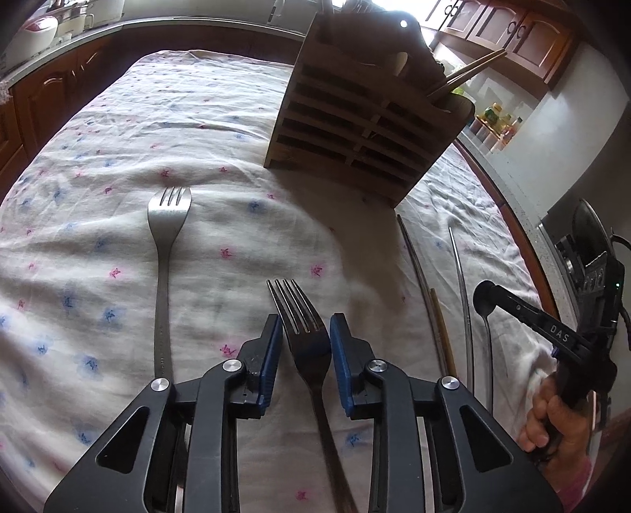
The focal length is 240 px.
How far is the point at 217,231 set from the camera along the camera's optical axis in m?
0.15

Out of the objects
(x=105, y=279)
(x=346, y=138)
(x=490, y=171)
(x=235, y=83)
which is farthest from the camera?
(x=490, y=171)

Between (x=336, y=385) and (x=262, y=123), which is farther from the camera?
(x=262, y=123)

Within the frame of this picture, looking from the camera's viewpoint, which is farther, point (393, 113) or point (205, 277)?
point (393, 113)

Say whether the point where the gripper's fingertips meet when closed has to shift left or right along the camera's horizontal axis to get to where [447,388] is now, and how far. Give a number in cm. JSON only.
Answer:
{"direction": "right", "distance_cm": 4.8}

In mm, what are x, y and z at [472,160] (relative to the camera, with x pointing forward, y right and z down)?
(558, 507, -297)

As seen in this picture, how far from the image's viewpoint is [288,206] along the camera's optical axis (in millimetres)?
179

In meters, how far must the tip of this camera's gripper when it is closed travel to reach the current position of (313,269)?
0.04

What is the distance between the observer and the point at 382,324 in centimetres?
15.4

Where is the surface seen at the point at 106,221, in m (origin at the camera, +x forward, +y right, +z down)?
(0.119, -0.128, -0.024)

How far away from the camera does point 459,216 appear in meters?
0.30

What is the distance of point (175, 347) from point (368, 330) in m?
0.11

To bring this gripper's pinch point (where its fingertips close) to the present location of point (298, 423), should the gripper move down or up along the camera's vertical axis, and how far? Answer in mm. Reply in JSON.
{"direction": "down", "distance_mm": 49}

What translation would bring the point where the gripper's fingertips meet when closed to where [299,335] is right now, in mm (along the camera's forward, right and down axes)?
(-10, -2, 4)

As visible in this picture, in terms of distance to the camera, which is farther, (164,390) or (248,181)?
(248,181)

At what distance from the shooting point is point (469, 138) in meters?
0.64

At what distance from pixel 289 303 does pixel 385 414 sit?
0.09m

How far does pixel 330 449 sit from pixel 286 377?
49mm

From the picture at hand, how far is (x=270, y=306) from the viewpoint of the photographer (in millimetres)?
134

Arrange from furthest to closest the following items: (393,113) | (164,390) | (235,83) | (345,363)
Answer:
(235,83), (393,113), (345,363), (164,390)

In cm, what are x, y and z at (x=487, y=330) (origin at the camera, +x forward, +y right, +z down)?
(19.5, 19.4, 7.5)

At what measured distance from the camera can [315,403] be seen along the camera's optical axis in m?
0.11

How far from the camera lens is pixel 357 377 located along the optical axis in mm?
75

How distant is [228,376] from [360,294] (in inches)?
4.35

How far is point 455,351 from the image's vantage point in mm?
166

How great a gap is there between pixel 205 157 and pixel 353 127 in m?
0.12

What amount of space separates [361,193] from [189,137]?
173mm
